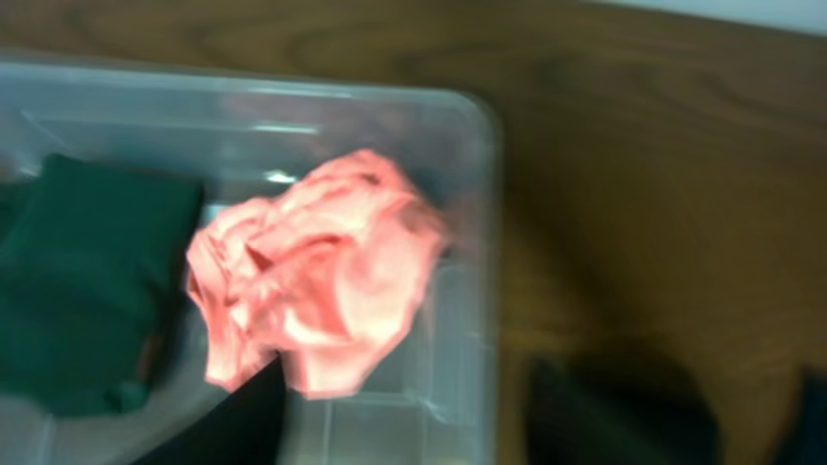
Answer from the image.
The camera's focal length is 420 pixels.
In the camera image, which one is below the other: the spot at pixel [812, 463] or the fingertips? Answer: the spot at pixel [812, 463]
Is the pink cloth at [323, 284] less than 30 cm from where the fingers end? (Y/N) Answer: Y
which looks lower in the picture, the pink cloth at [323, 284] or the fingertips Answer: the fingertips
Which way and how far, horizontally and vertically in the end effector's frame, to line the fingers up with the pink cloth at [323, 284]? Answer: 5.4 cm left; 6.6 cm down
